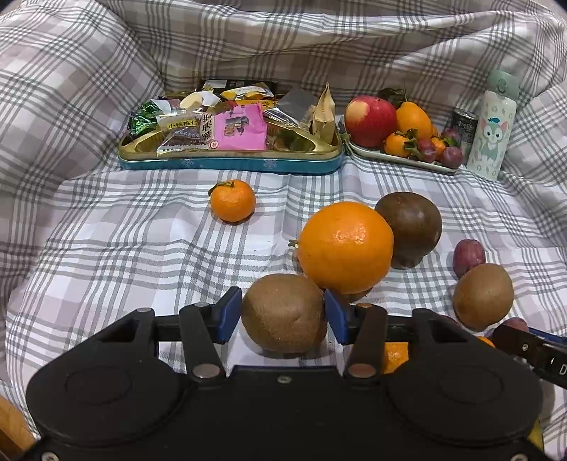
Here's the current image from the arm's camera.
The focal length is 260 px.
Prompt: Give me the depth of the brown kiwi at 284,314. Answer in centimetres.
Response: About 13.8 cm.

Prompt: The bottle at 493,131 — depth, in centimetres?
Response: About 30.8 cm.

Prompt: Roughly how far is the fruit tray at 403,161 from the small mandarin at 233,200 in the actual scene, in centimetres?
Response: About 24.8 cm.

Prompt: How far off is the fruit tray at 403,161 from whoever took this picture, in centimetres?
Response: About 33.9 cm.

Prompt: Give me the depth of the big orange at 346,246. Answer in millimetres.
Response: About 174 mm.

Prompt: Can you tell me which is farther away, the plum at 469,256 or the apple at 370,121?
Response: The apple.

